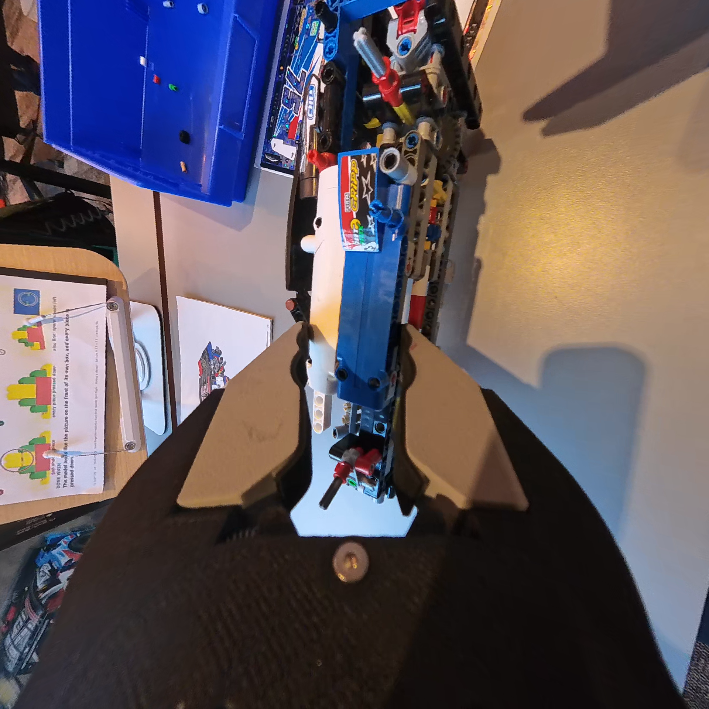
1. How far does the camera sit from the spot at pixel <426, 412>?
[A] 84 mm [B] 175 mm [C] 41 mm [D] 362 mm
A
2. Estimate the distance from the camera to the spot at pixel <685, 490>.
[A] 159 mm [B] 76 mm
A
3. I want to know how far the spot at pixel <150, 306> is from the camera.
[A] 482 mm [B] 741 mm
A
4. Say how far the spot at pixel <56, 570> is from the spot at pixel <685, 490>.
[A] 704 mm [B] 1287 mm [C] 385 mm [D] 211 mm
A
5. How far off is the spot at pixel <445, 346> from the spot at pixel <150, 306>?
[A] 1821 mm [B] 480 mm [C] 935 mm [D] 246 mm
B
